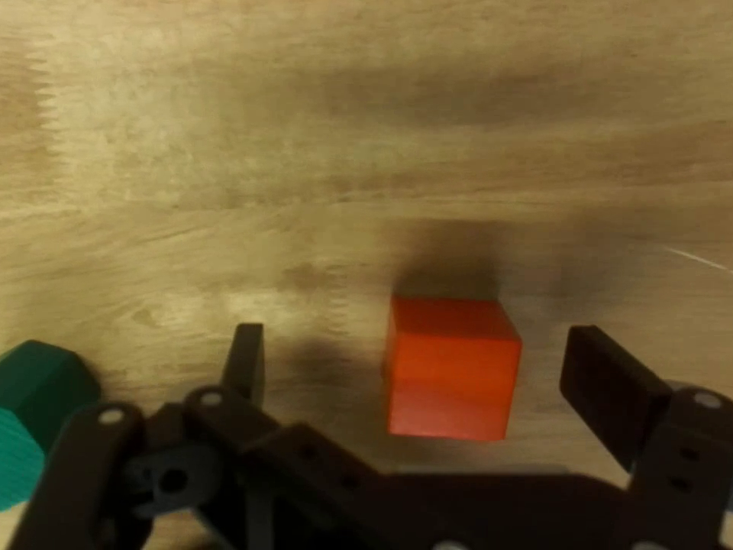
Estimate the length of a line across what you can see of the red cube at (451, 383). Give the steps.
Physical span ≈ 4.0 cm
Edges: (448, 438), (457, 299)
Apparent span = √((457 - 448)² + (438 - 299)²) = 139 px
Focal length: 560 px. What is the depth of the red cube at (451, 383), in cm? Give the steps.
Distance = focal length × physical span / apparent span = 560 × 4.0 / 139 = 16.1 cm
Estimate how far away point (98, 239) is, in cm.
17.5
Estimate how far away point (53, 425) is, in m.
0.167
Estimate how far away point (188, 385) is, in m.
0.191
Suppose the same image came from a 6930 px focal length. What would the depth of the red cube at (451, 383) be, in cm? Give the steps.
Distance = focal length × physical span / apparent span = 6930 × 4.0 / 139 = 199.4 cm
